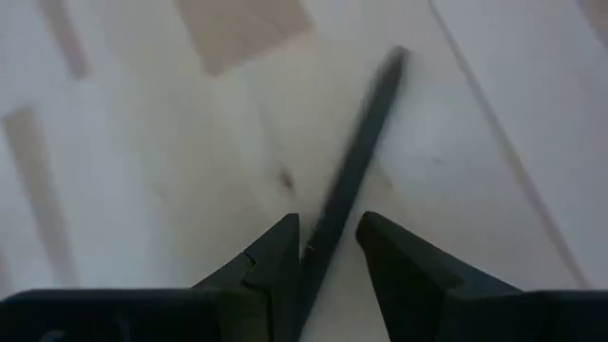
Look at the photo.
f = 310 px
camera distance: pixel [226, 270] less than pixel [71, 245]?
Yes.
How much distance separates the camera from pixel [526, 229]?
Roughly 3.8 in.
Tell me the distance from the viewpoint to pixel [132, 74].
Roughly 4.3 in.
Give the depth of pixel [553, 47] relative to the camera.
Roughly 3.9 in.
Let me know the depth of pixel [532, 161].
Roughly 3.8 in.
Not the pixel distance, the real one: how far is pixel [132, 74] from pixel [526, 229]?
Roughly 5.6 in.
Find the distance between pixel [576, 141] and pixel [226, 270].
Roughly 4.4 in.
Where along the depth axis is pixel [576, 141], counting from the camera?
Roughly 3.8 in.
